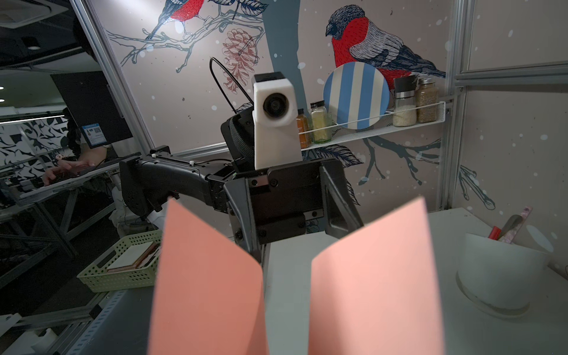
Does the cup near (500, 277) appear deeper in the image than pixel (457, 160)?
no

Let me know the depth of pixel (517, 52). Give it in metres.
roughly 0.468 m

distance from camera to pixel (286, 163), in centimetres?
roughly 20.7 cm

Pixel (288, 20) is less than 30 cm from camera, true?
no

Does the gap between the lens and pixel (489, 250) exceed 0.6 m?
no

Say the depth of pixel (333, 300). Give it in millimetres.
roughly 61 mm

